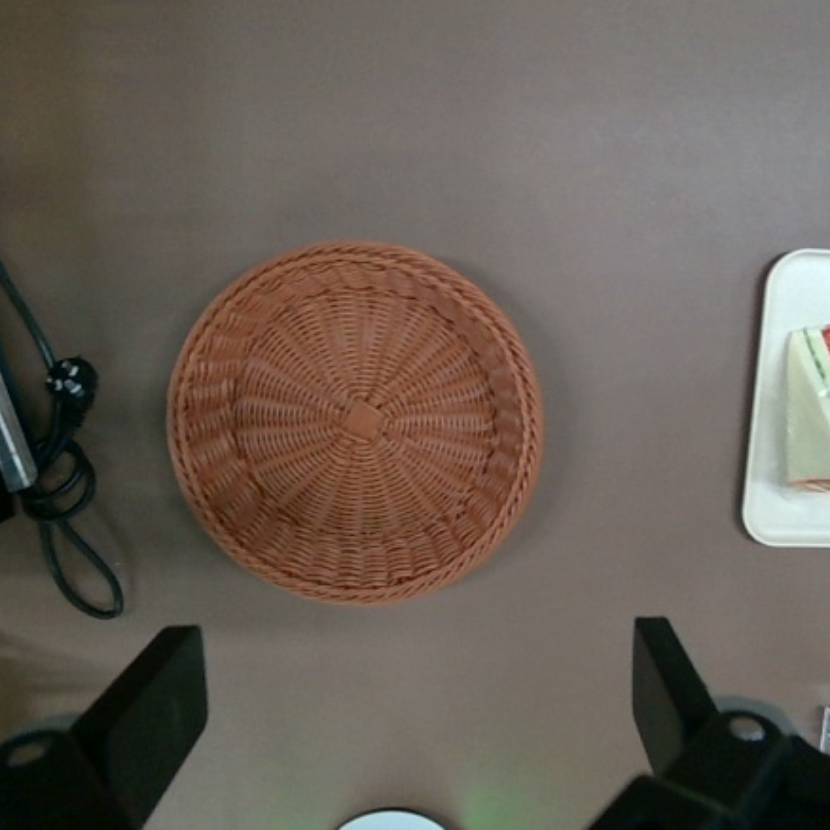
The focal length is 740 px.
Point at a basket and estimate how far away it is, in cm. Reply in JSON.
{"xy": [353, 404], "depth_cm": 61.4}
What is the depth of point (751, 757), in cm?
9.9
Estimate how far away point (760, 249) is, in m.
0.626
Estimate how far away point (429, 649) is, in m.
0.676
